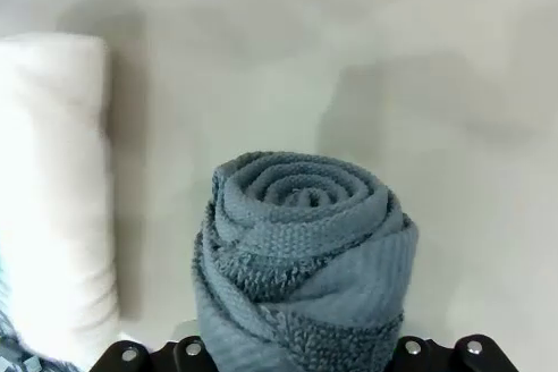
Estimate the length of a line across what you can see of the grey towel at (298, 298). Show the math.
Physical size ≈ 5.4 cm
Edges: (194, 278), (402, 318)
Size in pixels = √((402 - 194)² + (318 - 278)²) = 212 px
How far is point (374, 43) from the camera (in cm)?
17.6
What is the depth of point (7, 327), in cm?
62.4
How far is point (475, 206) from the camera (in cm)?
18.9
